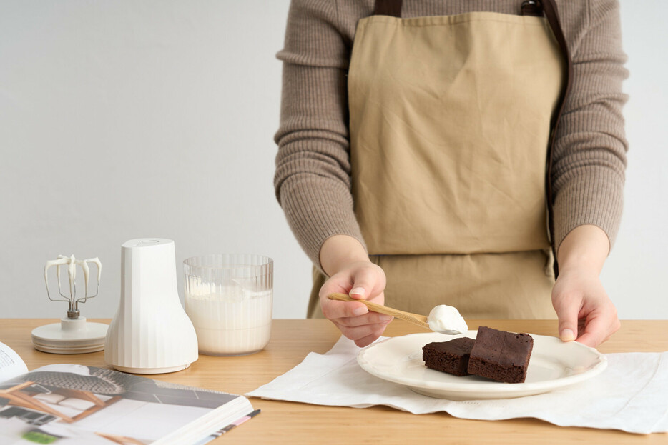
How long is the wooden spoon at (391, 312)?
A: 14.0 centimeters
B: 6.8 centimeters
Answer: A
What does the brownie at (501, 355) measure across?
A: 0.6 centimeters
B: 5.7 centimeters
C: 2.7 centimeters
D: 1.3 centimeters
Answer: B
How far is the ridged glass at (229, 301) away from the wooden spoon at (391, 312)?
A: 6.8 centimeters
B: 17.6 centimeters
C: 10.9 centimeters
D: 28.5 centimeters
Answer: B
Compared to 7 centimeters, is the ridged glass wider?
A: Yes
B: No
Answer: A
